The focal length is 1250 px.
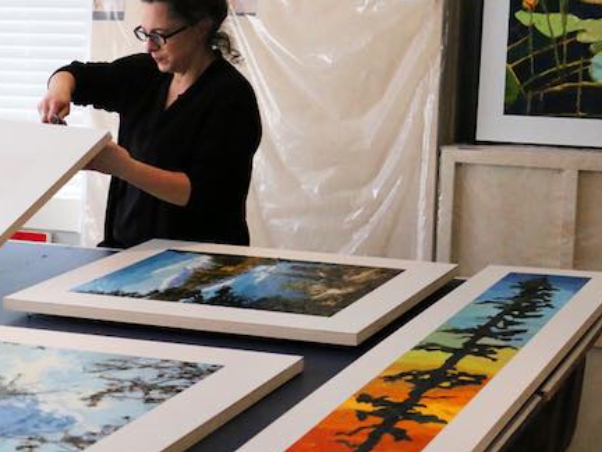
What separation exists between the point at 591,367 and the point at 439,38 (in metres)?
0.97

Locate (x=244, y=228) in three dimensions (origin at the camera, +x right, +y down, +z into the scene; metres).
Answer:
(-0.12, 0.00, 2.57)

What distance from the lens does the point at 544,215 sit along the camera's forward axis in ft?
11.0

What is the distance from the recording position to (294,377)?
5.05 ft

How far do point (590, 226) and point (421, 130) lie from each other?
519mm

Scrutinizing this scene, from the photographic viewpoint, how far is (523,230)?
3.39 m

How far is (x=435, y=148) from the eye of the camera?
3412mm

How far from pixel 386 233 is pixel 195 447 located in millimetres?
2233

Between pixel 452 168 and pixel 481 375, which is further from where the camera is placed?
pixel 452 168

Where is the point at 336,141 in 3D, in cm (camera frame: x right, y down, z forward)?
(10, -23, 348)

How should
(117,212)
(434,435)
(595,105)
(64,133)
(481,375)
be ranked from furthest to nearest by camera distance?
(595,105), (117,212), (64,133), (481,375), (434,435)

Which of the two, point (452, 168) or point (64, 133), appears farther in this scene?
point (452, 168)

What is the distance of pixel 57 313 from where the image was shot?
5.93ft

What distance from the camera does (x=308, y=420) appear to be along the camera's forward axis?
4.24 feet

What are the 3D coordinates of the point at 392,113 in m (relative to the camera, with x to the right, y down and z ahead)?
(0.25, -0.31, 3.42)

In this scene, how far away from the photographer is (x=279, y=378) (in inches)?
58.6

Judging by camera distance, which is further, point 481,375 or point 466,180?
point 466,180

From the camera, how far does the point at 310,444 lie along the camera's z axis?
4.01 ft

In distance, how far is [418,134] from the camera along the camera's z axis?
3.42 meters

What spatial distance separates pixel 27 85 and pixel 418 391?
323cm

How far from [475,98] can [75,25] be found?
1483 mm

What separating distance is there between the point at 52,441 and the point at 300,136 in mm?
2347

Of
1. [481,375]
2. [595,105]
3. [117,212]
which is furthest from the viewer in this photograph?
[595,105]
